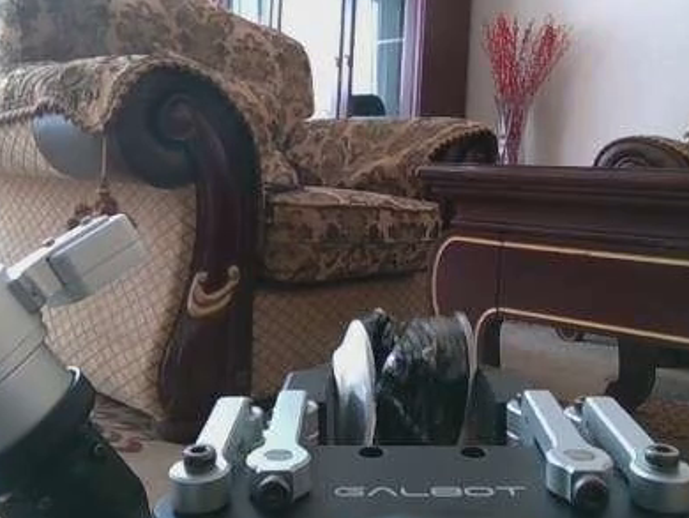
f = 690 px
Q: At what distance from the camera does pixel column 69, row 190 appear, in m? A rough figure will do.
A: About 1.29 m.
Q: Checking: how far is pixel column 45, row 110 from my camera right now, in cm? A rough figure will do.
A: About 114 cm from the camera.
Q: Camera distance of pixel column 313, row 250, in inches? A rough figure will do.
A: Maybe 53 in.
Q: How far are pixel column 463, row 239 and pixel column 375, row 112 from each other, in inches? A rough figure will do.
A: They're about 97 in apart.
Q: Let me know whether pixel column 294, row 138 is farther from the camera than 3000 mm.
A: No
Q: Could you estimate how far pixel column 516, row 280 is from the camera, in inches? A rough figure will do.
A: Around 37 in.
